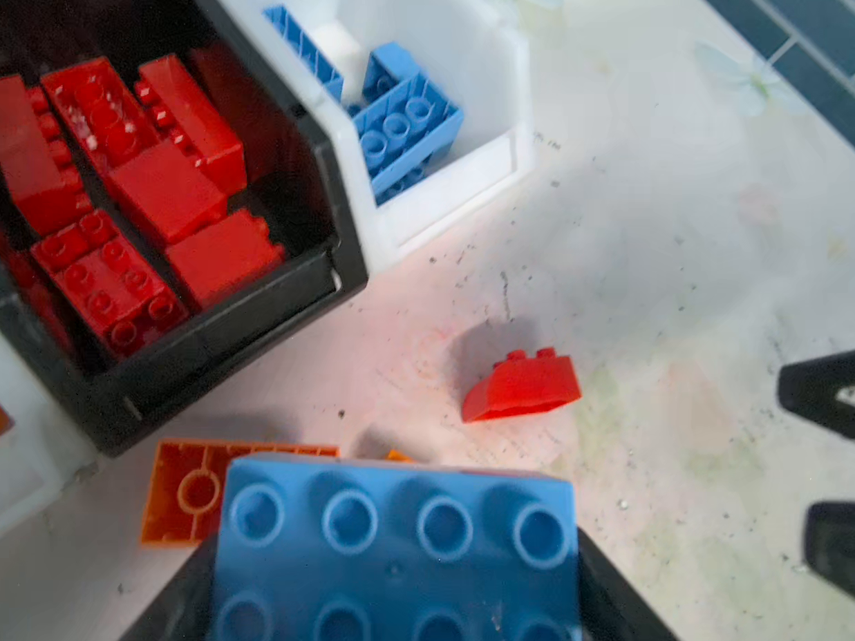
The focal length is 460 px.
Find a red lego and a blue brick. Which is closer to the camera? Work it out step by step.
Red lego: at (224, 255), depth ≈ 19.8 cm
Blue brick: at (404, 558), depth ≈ 7.5 cm
Comparison: 7.5 < 19.8
Closer: blue brick
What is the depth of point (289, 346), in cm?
22.3
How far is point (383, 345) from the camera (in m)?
0.23
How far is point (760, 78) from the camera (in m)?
0.42
